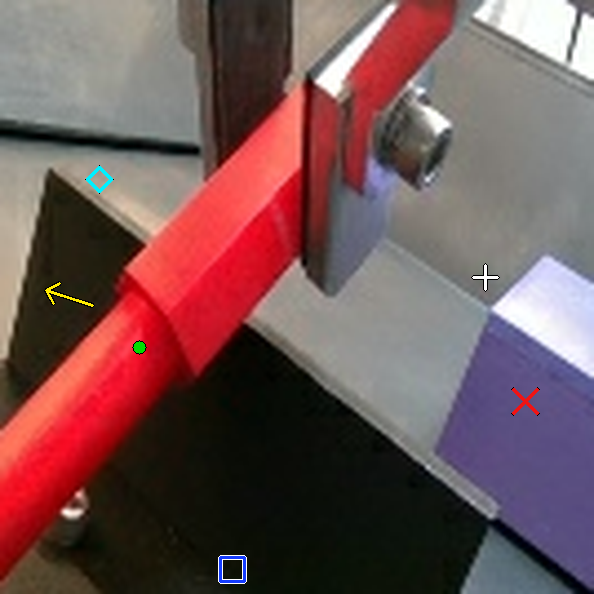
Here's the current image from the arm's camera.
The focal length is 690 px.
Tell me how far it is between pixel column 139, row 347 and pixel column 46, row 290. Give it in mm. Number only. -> 59
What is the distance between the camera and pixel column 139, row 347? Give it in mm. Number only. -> 124
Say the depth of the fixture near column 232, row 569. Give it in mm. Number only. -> 151
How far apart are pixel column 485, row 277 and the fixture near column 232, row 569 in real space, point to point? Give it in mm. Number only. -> 433
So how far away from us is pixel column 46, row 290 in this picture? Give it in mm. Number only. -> 171
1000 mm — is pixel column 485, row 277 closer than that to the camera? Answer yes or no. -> Yes.
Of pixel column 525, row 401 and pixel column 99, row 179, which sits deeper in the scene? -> pixel column 99, row 179
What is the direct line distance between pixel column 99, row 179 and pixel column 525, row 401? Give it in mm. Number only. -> 228
